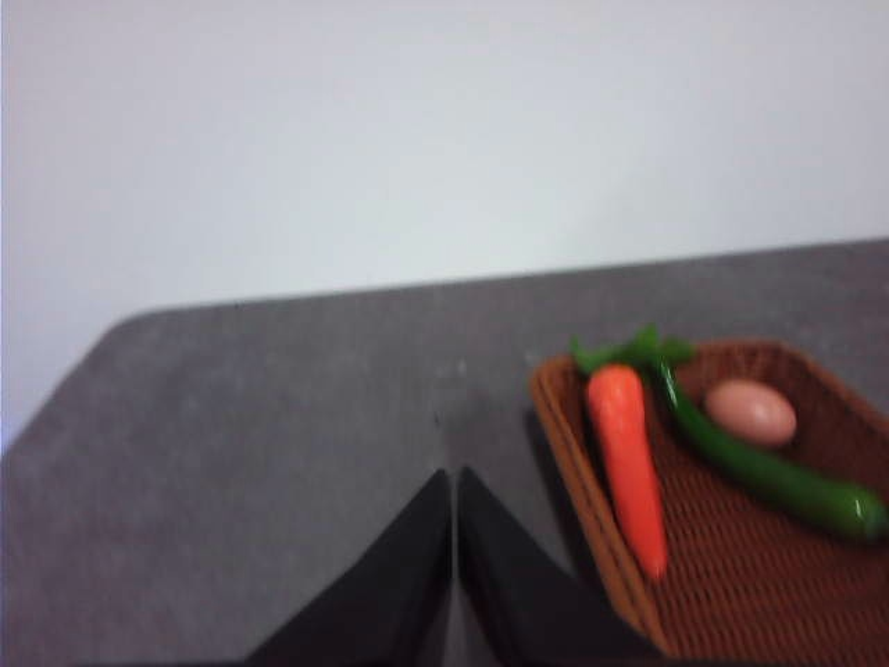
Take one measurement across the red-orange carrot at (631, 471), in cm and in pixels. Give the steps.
True size ≈ 2.7 cm
Opposite edges: (608, 476), (653, 468)
Apparent size = √((653 − 608)² + (476 − 468)²) = 46 px
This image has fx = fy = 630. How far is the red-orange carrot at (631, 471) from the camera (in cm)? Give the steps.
Distance = focal length × true size / apparent size = 630 × 2.7 / 46 = 37.0 cm
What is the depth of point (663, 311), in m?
0.66
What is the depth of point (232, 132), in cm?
66.7
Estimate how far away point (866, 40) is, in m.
0.69
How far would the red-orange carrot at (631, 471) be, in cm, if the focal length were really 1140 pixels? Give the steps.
Distance = focal length × true size / apparent size = 1140 × 2.7 / 46 = 66.9 cm
